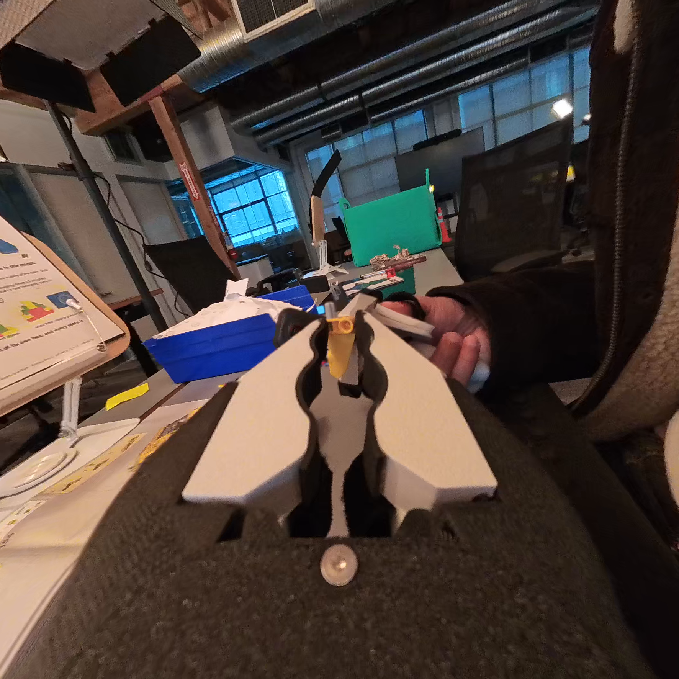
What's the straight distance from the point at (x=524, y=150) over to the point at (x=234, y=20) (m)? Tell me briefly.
Approximately 3.26 meters.

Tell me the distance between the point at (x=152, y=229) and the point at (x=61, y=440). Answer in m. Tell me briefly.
Estimated: 5.52 meters.

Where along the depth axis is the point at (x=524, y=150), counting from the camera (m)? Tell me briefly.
Depth: 1.05 meters.

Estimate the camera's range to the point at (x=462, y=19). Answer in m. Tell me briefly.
Approximately 4.07 meters.

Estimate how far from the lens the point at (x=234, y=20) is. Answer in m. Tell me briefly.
2.89 meters or so.

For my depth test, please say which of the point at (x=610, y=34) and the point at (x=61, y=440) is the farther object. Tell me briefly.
The point at (x=61, y=440), it's more distant.

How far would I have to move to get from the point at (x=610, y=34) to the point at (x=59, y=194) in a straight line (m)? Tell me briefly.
roughly 5.28 meters

